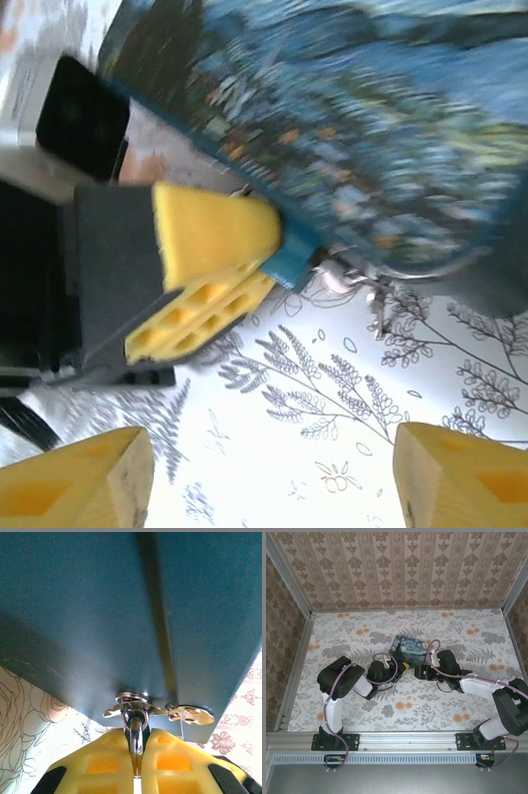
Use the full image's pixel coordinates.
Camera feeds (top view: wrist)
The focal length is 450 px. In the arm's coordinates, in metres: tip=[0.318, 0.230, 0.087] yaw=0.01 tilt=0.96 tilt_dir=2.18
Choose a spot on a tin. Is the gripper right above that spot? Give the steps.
Tin: at (391, 113)
Where the gripper would land: (411, 432)
Gap right in the picture ~ 0.035 m, ignoring height (the point only appears left of the landing spot because of the viewpoint)
Gap up in the picture ~ 0.065 m
Picture right, in the arm's axes = (cos(yaw), sin(yaw)) = (cos(0.01), sin(0.01)) = (1.000, 0.010)
Picture up, in the arm's axes = (-sin(yaw), cos(yaw)) = (-0.010, 1.000)
Move = gap right * picture right + gap up * picture up = 0.035 * (1.000, 0.010) + 0.065 * (-0.010, 1.000) = (0.034, 0.065) m
Goal = tip + move = (0.318, 0.230) + (0.034, 0.065) = (0.352, 0.295) m
Length of the move = sqrt(0.034**2 + 0.065**2) = 0.073 m
Lined up (within 0.02 m)? 0.073 >= 0.02, so no
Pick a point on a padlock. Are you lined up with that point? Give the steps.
Padlock: at (294, 260)
Where the gripper would land: (411, 432)
Gap right in the picture ~ -0.011 m
Gap up in the picture ~ 0.051 m
Picture right, in the arm's axes = (cos(yaw), sin(yaw)) = (cos(0.01), sin(0.01)) = (1.000, 0.010)
Picture up, in the arm's axes = (-sin(yaw), cos(yaw)) = (-0.010, 1.000)
Move = gap right * picture right + gap up * picture up = -0.011 * (1.000, 0.010) + 0.051 * (-0.010, 1.000) = (-0.012, 0.051) m
Goal = tip + move = (0.318, 0.230) + (-0.012, 0.051) = (0.306, 0.281) m
Length of the move = sqrt((-0.012)**2 + 0.051**2) = 0.052 m
Lined up (within 0.02 m)? 0.052 >= 0.02, so no
